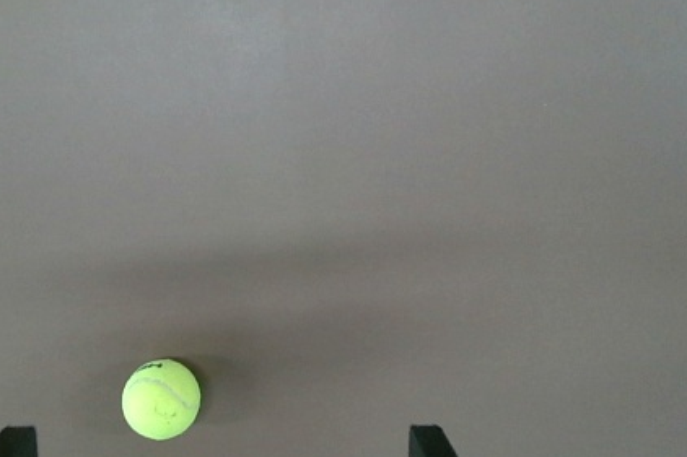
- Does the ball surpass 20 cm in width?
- Nope.
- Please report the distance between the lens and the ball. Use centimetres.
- 56.0 cm.
